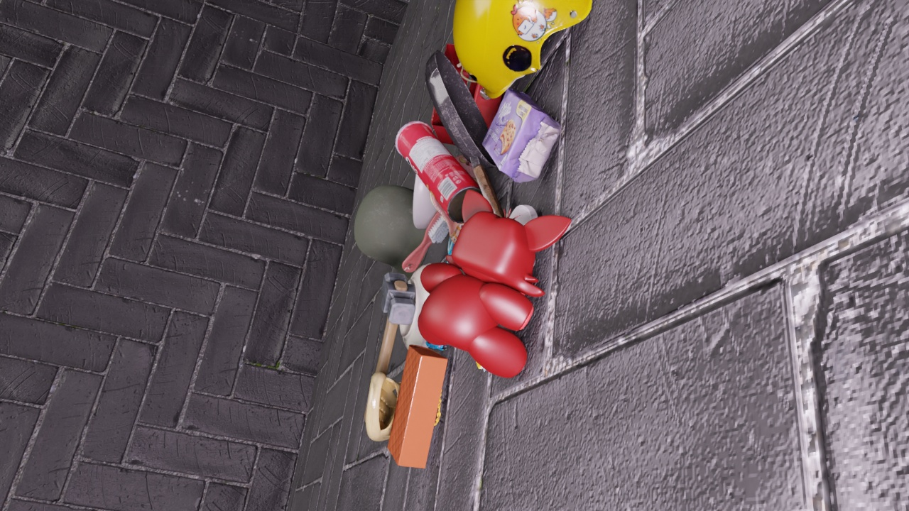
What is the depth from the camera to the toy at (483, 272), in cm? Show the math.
Edge pixels: (552, 215), (500, 377)
True size across the view ≈ 20.4 cm
Size in the image = √((552 − 500)² + (377 − 215)²) = 170 px
Focal length ≈ 650 px
Depth = focal length × true size / size in the image = 650 × 20.4 / 170 = 78.0 cm
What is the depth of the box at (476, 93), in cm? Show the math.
Edge pixels: (451, 43), (451, 143)
True size across the view ≈ 18.3 cm
Size in the image = 143 − 43 = 100 px
Depth = focal length × true size / size in the image = 650 × 18.3 / 100 = 119.0 cm
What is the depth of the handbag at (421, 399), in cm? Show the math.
Edge pixels: (430, 349), (405, 466)
True size across the view ≈ 19.3 cm
Size in the image = √((430 − 405)² + (466 − 349)²) = 120 px
Depth = focal length × true size / size in the image = 650 × 19.3 / 120 = 104.5 cm
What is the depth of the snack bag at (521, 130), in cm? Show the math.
Edge pixels: (536, 105), (504, 174)
True size across the view ≈ 10.6 cm
Size in the image = √((536 − 504)² + (174 − 105)²) = 76 px
Depth = focal length × true size / size in the image = 650 × 10.6 / 76 = 90.7 cm
